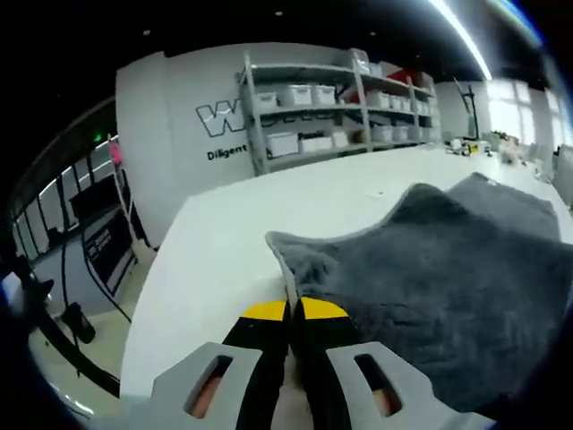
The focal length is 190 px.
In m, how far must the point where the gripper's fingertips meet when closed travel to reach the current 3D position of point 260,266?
0.114

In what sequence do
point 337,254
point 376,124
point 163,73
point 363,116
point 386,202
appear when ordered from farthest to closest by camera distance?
point 376,124
point 363,116
point 163,73
point 386,202
point 337,254

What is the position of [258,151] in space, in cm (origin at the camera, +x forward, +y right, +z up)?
(222.7, -38.3, 75.5)

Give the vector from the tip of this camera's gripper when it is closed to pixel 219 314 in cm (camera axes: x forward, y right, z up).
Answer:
(3.9, -6.8, -5.1)

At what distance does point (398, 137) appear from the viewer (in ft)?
9.115

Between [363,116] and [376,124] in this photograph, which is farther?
[376,124]

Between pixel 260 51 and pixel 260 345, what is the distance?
3083 mm

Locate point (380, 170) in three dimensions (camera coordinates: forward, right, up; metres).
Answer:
(0.581, 0.308, 0.145)

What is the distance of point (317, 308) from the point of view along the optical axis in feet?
0.301

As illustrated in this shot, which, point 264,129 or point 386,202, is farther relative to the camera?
point 264,129

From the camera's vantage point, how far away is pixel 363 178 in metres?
0.525

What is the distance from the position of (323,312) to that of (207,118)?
8.323ft

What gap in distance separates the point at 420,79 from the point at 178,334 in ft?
19.783

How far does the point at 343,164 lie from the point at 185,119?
6.948ft

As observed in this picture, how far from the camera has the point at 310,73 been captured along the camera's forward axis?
2.011m

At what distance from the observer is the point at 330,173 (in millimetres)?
661

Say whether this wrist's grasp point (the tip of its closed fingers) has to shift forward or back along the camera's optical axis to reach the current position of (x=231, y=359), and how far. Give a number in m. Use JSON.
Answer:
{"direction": "back", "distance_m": 0.067}

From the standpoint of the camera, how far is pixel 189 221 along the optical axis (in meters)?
0.458

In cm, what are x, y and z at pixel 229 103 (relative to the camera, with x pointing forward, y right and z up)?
(208.5, -77.6, 142.4)

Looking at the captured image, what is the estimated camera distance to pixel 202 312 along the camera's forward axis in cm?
16.7

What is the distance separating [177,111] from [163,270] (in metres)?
2.398

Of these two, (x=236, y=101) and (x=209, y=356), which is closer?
(x=209, y=356)

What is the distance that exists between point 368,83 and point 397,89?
80.4cm

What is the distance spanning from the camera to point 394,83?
2.337 metres

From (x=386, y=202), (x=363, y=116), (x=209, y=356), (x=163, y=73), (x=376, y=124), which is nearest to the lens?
(x=209, y=356)

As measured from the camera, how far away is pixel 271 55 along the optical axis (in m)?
2.056

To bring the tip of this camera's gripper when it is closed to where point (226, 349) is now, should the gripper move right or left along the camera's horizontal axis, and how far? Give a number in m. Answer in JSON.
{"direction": "left", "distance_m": 0.023}
